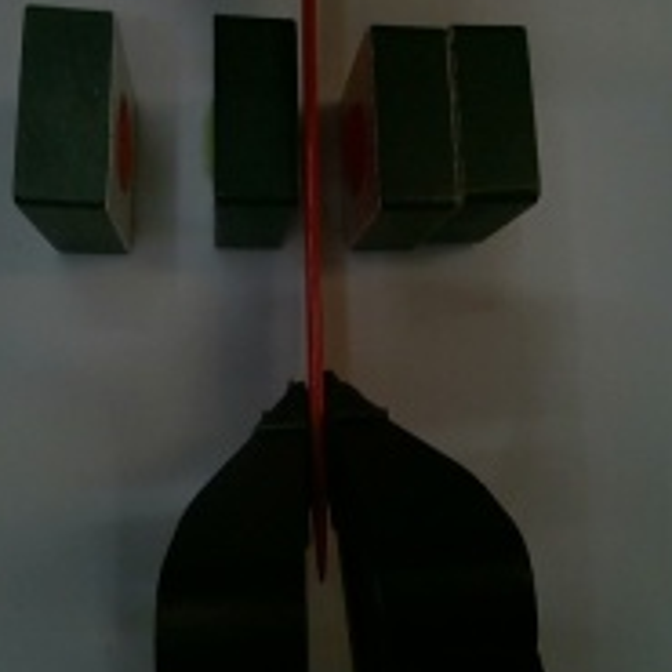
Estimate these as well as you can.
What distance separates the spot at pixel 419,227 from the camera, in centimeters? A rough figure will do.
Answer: 14 centimeters
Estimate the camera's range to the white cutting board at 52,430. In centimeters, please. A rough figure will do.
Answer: 14 centimeters
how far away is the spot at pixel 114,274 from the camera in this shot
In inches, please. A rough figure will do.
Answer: 6 inches
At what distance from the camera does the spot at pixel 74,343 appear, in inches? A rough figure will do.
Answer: 6 inches
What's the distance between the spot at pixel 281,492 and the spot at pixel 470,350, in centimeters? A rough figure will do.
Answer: 9 centimeters
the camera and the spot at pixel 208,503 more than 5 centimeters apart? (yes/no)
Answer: yes
